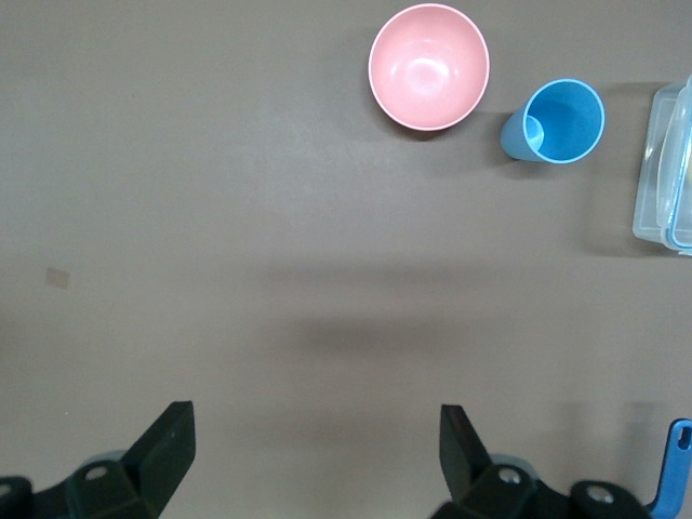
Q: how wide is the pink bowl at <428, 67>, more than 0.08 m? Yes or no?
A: Yes.
